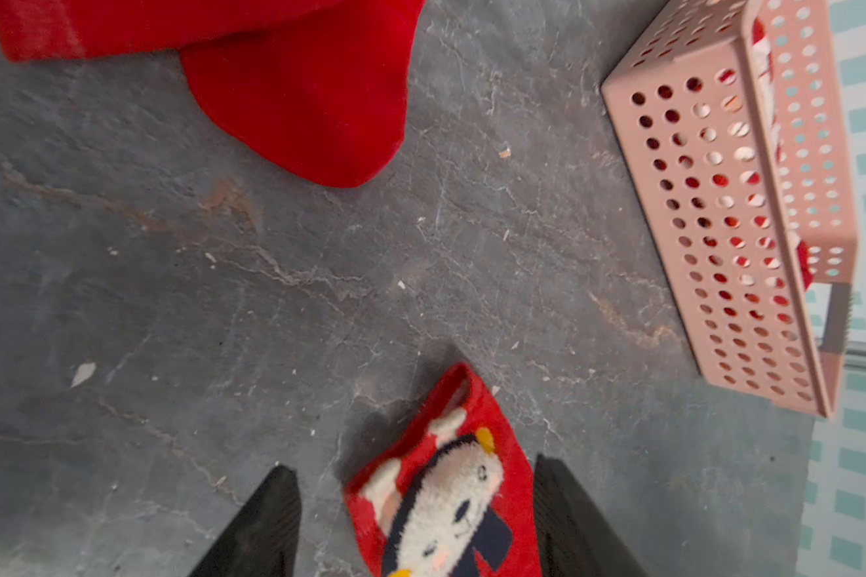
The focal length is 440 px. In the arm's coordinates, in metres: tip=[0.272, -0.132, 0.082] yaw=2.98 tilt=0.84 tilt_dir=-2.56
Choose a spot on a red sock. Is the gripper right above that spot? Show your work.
Red sock: pixel (439, 503)
Where the gripper would land: (281, 413)
Offset right in the image ≈ 0.053 m
Offset up in the image ≈ -0.036 m
Image right, in the arm's axes = (cos(yaw), sin(yaw)) = (cos(2.98), sin(2.98)) = (-0.987, 0.161)
Image up, in the arm's axes = (-sin(yaw), cos(yaw)) = (-0.161, -0.987)
Move = offset right * image right + offset up * image up = 0.053 * (-0.987, 0.161) + (-0.036) * (-0.161, -0.987) = (-0.047, 0.044) m
New position = tip + move = (0.272, -0.132) + (-0.047, 0.044) = (0.225, -0.088) m
Length of the move = sqrt((-0.047)^2 + 0.044^2) = 0.064 m
Lined up (within 0.02 m)? 0.064 >= 0.02, so no
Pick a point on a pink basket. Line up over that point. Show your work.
Pink basket: pixel (728, 200)
Where the gripper would land: (281, 413)
Offset right in the image ≈ 0.256 m
Offset up in the image ≈ 0.085 m
Image right, in the arm's axes = (cos(yaw), sin(yaw)) = (cos(2.98), sin(2.98)) = (-0.987, 0.161)
Image up, in the arm's axes = (-sin(yaw), cos(yaw)) = (-0.161, -0.987)
Move = offset right * image right + offset up * image up = 0.256 * (-0.987, 0.161) + 0.085 * (-0.161, -0.987) = (-0.266, -0.043) m
New position = tip + move = (0.272, -0.132) + (-0.266, -0.043) = (0.006, -0.175) m
Length of the move = sqrt((-0.266)^2 + (-0.043)^2) = 0.269 m
Lined up before the move (within 0.02 m)? 0.269 >= 0.02, so no
